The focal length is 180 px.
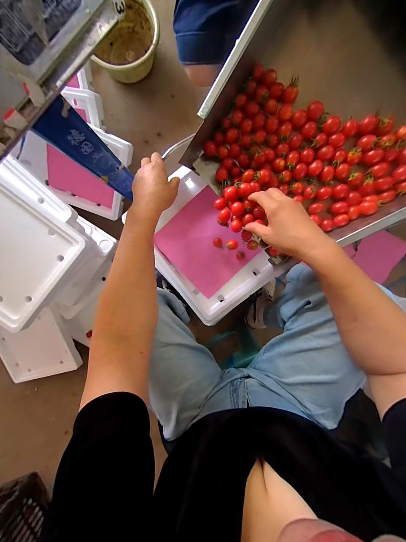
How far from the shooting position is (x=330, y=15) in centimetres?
30.3

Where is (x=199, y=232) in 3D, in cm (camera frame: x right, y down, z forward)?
(-0.8, -9.8, 47.5)

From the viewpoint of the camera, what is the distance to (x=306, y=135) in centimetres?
33.4

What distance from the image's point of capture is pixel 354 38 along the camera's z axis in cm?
31.1

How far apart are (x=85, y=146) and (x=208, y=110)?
209mm

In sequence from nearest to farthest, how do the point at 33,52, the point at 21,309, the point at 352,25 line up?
the point at 33,52 < the point at 352,25 < the point at 21,309

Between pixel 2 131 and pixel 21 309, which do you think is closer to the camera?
pixel 2 131

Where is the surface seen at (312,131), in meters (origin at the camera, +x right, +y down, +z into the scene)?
(0.195, -0.249, 0.329)

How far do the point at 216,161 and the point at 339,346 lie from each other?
42.5 cm

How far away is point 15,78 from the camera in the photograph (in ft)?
0.477

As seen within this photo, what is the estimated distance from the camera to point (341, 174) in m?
0.341

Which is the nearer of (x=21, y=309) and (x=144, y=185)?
(x=144, y=185)

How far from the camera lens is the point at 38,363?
77.5cm

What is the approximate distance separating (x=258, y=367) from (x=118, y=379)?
36.6cm

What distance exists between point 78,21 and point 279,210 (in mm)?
270

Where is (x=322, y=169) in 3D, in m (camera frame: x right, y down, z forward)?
(0.226, -0.191, 0.347)

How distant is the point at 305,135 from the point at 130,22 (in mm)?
779

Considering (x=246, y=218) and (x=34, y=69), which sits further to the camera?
(x=246, y=218)

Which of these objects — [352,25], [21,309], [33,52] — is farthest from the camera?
[21,309]

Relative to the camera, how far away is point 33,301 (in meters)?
0.410

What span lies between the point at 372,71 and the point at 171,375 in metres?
0.660

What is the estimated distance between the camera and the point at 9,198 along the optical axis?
1.311ft

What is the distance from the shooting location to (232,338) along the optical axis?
737mm
